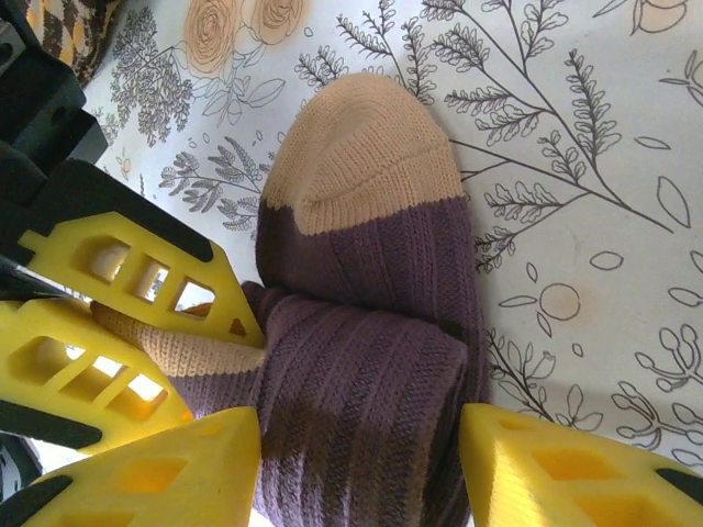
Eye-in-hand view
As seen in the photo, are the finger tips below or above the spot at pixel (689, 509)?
above
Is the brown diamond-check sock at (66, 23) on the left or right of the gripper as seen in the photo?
left
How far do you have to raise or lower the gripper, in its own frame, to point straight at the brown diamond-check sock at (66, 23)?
9.3 cm up
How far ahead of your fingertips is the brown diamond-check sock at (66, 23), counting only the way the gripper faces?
20.7 cm
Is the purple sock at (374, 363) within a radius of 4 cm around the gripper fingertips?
yes
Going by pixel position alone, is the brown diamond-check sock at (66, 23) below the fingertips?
no
